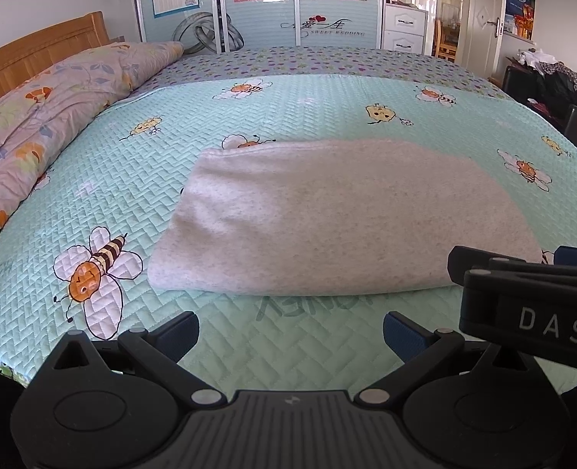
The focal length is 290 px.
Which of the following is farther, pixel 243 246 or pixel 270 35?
pixel 270 35

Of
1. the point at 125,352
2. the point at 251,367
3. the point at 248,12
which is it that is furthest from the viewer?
the point at 248,12

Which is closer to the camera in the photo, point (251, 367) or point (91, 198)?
point (251, 367)

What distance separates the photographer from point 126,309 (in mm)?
289

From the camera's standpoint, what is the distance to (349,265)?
0.294 m

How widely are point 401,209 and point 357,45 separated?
2.573m

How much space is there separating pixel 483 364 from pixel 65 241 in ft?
1.771

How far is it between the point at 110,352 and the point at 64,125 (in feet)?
2.986

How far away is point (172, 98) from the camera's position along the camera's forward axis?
0.839 metres

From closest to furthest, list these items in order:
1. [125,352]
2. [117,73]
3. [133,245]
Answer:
[125,352] → [133,245] → [117,73]

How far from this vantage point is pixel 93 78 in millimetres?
809

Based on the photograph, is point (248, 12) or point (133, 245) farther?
point (248, 12)

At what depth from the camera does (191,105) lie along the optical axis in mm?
759

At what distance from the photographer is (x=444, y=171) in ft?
1.299

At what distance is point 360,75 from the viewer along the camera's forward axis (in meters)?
0.924

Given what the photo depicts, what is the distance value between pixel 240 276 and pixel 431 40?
3.094 metres

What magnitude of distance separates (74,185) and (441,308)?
0.715m

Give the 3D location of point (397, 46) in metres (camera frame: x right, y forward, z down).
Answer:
(1.026, 2.155, -1.794)

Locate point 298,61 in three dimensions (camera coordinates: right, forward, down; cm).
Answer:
(4.2, 110.9, -77.1)

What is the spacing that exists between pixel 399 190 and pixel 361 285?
15.6 cm

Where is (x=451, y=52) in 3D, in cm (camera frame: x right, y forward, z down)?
(171.1, 221.8, -194.5)

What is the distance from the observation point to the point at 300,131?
57.6 centimetres

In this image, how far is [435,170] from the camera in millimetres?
396
